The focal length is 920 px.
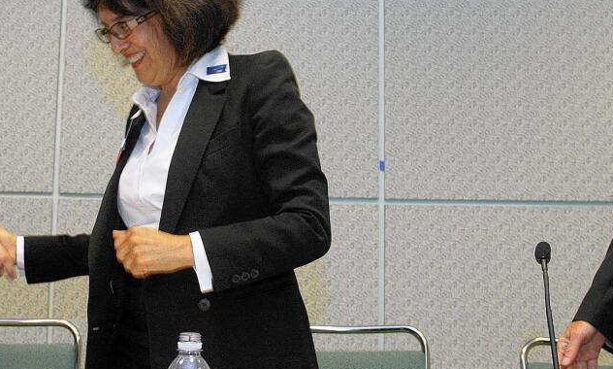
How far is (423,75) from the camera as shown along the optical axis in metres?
3.30

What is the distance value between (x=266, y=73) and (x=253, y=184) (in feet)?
0.75

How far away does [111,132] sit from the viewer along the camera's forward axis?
10.8 feet

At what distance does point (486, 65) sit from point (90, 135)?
1.45 metres

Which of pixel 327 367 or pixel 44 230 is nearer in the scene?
pixel 327 367

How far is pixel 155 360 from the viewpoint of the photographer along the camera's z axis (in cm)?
174

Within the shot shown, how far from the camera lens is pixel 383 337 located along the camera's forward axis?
10.6ft

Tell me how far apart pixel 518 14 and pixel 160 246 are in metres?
2.09

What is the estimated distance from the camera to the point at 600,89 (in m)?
3.30

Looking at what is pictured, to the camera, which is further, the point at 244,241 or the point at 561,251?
the point at 561,251

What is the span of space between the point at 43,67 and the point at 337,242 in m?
1.25

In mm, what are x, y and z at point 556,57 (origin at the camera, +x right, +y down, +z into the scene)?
(889, -452, 3296)

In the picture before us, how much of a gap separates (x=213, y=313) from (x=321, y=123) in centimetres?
163

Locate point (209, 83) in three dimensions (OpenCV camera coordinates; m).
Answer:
(-0.20, -0.21, 1.88)

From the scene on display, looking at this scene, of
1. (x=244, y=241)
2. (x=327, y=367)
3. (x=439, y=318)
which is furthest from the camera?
(x=439, y=318)

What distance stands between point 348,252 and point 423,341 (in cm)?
106

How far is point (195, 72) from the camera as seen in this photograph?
1.89 meters

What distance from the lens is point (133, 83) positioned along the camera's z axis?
334cm

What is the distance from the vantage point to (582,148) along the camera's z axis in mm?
3279

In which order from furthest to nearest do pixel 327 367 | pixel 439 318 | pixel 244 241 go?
pixel 439 318 > pixel 327 367 > pixel 244 241

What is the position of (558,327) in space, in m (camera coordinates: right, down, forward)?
(0.88, 0.50, 3.26)

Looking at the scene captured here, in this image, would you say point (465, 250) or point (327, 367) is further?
point (465, 250)

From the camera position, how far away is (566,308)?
3.27 metres
